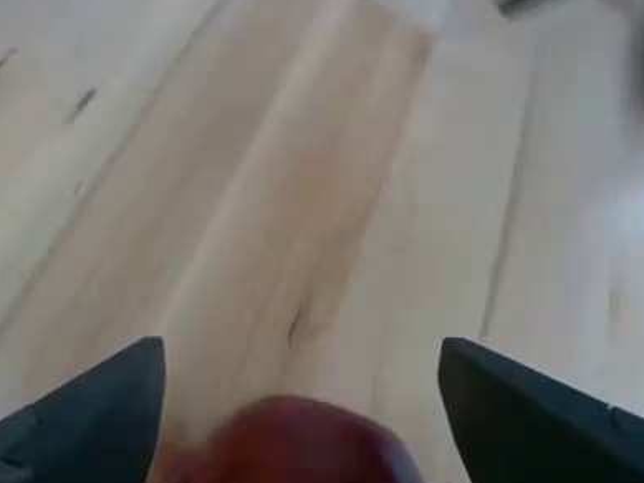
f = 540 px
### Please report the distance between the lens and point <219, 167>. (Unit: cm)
roughly 16.1 cm

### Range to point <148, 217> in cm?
roughly 14.6 cm

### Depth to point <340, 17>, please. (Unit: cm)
roughly 20.8 cm

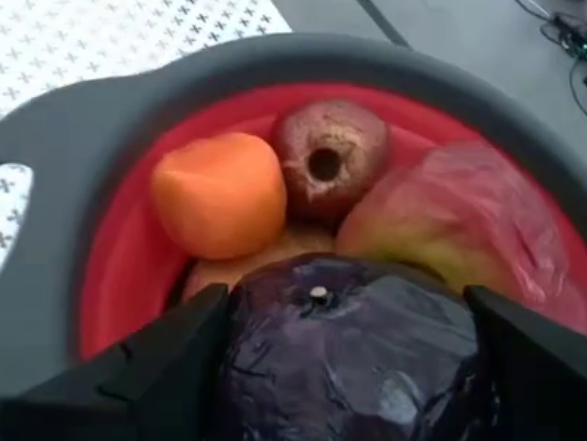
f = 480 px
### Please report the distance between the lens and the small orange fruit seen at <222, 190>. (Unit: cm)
roughly 13.3 cm

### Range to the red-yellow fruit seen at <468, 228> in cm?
roughly 12.0 cm

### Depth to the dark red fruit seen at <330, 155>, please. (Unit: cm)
roughly 15.4 cm

